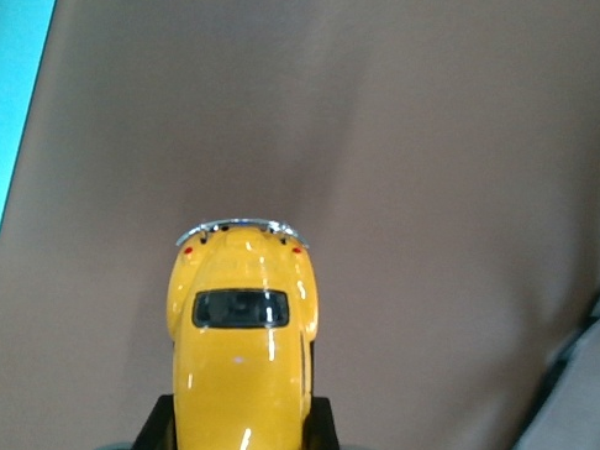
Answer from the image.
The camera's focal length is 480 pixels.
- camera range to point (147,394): 9.1 in
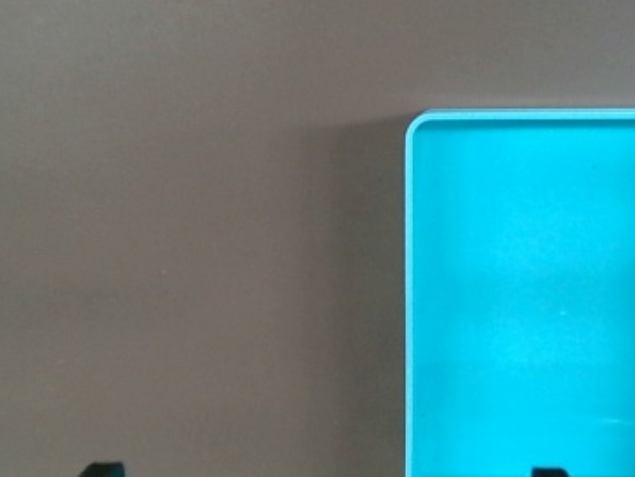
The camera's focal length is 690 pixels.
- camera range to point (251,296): 21.0 in
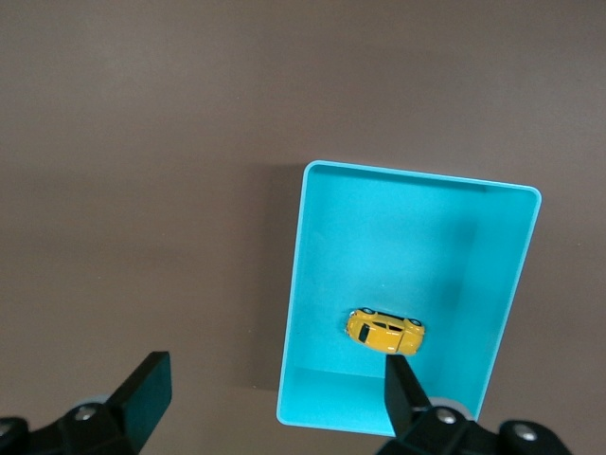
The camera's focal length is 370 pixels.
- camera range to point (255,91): 17.6 in
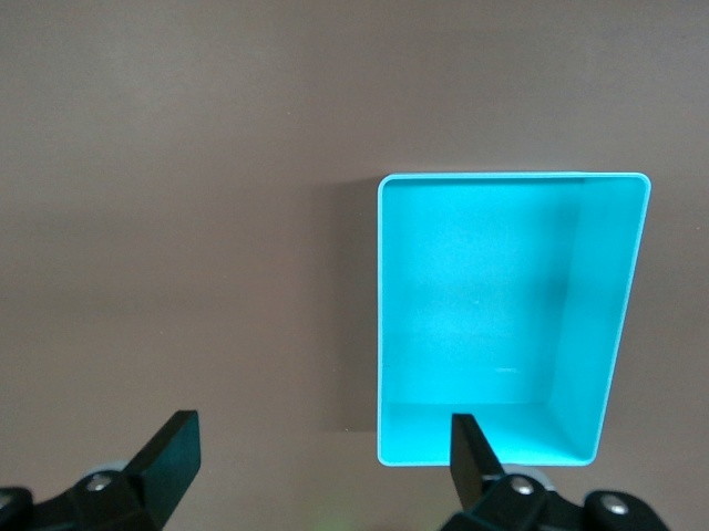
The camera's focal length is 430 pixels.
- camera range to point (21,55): 17.7 in
